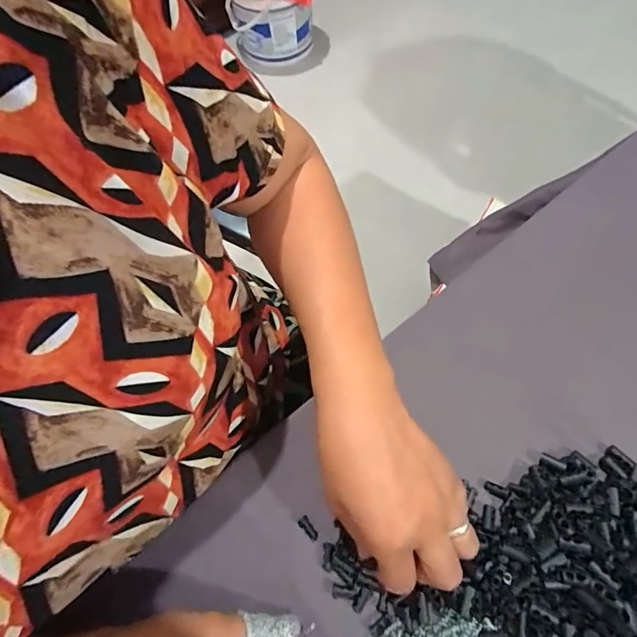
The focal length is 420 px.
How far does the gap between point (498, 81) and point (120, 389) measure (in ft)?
5.489

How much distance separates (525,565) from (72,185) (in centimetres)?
34.7

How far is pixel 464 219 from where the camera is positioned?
1080mm

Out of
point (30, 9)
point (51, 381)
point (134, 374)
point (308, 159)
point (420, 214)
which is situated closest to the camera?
point (30, 9)

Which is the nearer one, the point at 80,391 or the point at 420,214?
the point at 80,391

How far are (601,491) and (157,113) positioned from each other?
379 mm

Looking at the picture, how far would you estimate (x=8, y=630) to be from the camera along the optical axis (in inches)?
9.07

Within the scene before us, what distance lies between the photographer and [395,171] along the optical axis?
1134 mm

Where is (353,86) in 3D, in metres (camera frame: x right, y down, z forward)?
(0.144, -0.957, 1.685)

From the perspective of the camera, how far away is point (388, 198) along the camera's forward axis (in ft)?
3.741

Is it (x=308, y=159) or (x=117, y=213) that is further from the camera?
(x=308, y=159)

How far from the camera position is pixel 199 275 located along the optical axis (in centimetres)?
22.6

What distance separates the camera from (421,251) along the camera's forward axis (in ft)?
3.743

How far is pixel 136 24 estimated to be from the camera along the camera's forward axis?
18.1 cm

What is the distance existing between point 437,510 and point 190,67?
0.283 m

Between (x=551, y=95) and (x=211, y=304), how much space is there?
5.143 feet

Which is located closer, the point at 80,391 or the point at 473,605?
the point at 80,391

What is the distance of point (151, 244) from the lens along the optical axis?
0.203 m

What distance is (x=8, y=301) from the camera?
17.9 centimetres

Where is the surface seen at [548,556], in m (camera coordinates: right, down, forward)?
(0.152, 0.157, 0.282)

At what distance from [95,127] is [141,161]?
23mm

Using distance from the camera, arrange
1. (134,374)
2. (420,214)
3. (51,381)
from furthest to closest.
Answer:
(420,214)
(134,374)
(51,381)

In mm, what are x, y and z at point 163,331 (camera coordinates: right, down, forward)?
(-83, 7, 226)
